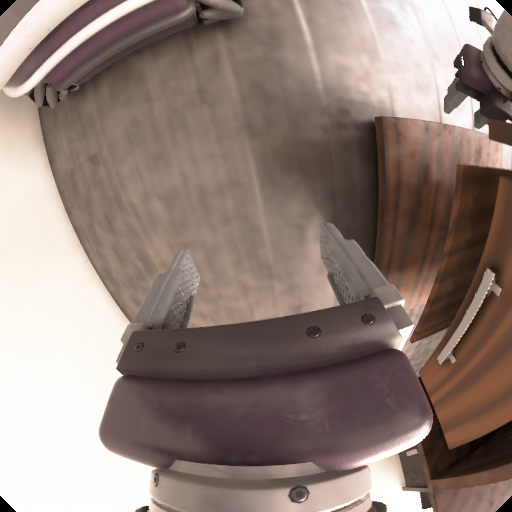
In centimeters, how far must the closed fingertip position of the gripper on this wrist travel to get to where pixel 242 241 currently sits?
25.6

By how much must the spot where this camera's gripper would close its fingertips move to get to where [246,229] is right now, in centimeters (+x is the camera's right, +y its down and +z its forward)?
(-1.7, -4.7, 24.0)

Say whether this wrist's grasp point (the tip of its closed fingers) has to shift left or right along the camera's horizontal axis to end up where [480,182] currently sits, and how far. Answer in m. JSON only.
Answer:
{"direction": "right", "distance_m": 0.317}

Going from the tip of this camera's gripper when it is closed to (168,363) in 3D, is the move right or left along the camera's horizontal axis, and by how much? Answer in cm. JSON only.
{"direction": "left", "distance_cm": 2.7}

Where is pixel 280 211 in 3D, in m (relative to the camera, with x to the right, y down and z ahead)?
(0.044, -0.081, 0.376)

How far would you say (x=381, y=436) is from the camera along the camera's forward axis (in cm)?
2.7

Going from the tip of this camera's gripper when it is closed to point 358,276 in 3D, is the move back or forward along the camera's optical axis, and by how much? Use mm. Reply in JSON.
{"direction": "back", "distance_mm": 65}

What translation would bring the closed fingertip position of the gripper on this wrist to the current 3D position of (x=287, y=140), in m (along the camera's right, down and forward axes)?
(0.052, -0.188, 0.156)

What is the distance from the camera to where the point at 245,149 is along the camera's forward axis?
31.8 centimetres

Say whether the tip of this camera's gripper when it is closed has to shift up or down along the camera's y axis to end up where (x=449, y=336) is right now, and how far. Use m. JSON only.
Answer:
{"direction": "down", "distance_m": 0.124}

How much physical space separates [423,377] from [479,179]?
35.4 cm

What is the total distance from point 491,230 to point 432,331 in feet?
0.992

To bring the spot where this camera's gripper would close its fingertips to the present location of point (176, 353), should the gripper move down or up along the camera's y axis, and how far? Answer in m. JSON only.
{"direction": "down", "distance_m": 0.034}

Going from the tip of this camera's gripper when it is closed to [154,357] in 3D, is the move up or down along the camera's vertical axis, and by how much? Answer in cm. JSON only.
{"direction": "down", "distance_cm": 3.6}

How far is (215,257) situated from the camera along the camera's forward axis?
42.5 cm

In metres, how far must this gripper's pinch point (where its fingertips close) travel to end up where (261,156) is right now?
0.236

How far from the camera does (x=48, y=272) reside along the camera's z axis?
0.290 m

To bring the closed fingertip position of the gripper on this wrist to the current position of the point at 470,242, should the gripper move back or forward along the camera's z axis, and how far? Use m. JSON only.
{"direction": "forward", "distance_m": 0.059}

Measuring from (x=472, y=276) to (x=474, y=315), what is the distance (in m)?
0.182

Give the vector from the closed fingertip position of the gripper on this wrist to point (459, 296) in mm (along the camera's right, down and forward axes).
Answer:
(403, 82, 121)
